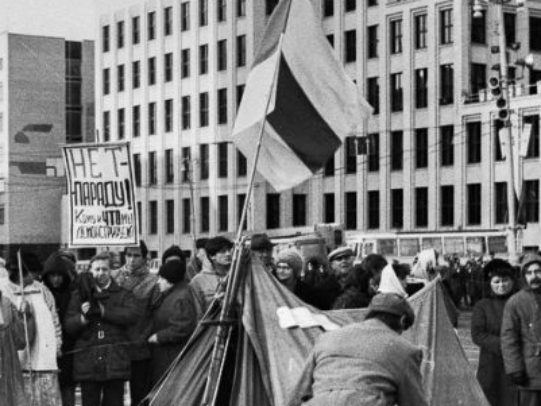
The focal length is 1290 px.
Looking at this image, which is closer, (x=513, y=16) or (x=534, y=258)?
(x=534, y=258)

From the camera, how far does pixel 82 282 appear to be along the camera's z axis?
1213cm

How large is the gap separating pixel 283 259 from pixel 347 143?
204 feet

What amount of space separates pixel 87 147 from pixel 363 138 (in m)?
59.7

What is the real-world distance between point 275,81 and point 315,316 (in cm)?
166

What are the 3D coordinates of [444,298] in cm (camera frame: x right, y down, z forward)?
(129, 71, 966)

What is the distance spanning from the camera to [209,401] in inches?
339

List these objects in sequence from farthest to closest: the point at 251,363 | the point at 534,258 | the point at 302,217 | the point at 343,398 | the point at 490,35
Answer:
the point at 302,217 → the point at 490,35 → the point at 534,258 → the point at 251,363 → the point at 343,398

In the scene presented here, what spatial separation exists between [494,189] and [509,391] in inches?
2235

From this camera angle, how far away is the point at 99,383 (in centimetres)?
1176

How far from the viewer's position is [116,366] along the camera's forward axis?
462 inches

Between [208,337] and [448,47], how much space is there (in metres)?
63.8

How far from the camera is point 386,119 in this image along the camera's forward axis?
246 ft

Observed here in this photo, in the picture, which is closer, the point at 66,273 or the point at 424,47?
the point at 66,273

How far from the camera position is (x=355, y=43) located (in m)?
77.4

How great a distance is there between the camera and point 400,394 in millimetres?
6991

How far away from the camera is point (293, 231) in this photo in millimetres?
71826

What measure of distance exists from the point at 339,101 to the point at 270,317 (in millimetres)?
1684

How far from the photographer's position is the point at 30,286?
12003 millimetres

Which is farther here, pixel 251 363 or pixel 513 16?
pixel 513 16

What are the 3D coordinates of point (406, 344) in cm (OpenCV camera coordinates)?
(75, 78, 711)

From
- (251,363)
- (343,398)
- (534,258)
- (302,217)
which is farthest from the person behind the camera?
(302,217)

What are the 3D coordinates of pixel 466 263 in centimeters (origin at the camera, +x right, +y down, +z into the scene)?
(708, 222, 4738)
